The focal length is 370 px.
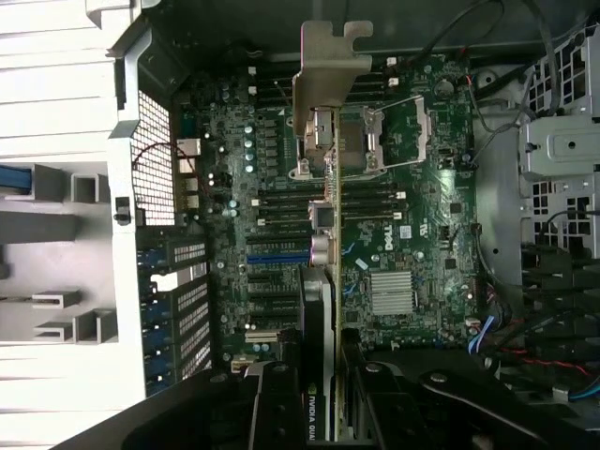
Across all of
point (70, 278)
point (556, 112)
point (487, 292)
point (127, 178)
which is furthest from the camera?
point (70, 278)

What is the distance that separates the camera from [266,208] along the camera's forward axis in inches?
15.33

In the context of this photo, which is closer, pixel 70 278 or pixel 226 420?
pixel 226 420

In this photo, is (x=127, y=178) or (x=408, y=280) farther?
(x=408, y=280)

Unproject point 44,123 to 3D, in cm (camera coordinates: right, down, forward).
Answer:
(-29.8, -12.4, 42.7)

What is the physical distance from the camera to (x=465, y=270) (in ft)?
1.269

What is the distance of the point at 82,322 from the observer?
1.282 ft

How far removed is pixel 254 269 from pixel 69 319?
0.227m

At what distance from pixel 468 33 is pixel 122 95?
0.315 metres

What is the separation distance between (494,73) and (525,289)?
233 mm

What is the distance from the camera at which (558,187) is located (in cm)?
35.0

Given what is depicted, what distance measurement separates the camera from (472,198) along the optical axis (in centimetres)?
38.5

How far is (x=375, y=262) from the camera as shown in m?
0.391

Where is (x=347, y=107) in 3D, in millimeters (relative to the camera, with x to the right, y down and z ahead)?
(51, -129, 389)

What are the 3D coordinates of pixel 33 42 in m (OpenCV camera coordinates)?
(-0.310, -0.218, 0.425)

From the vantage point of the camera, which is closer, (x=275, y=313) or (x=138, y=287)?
(x=138, y=287)

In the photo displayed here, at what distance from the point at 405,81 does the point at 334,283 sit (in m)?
0.314

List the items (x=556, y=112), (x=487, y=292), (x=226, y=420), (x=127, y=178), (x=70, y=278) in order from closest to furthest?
(x=226, y=420) → (x=127, y=178) → (x=556, y=112) → (x=487, y=292) → (x=70, y=278)

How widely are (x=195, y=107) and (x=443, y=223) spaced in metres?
0.292

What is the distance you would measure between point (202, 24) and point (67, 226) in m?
0.264

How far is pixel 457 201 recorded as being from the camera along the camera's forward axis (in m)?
0.386

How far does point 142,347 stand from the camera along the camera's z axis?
0.819 feet

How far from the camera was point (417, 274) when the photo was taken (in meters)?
0.389
